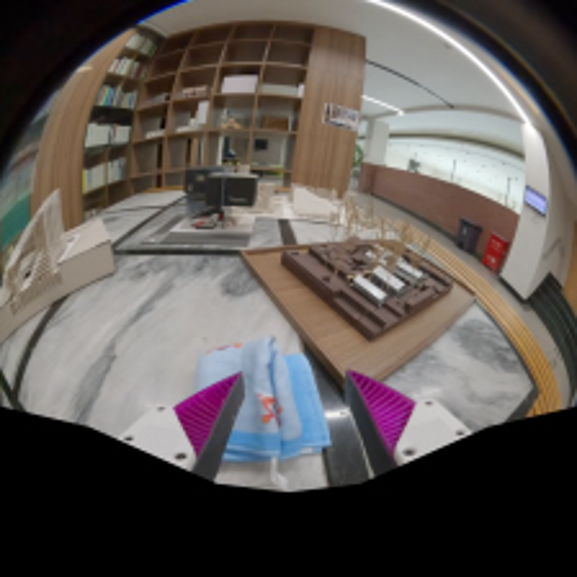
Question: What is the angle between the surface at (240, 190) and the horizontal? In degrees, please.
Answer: 89

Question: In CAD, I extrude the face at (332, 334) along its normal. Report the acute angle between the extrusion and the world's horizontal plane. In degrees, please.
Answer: 89

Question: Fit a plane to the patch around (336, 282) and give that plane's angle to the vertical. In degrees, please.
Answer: 81

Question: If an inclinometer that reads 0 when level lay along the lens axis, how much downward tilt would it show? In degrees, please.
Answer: 33

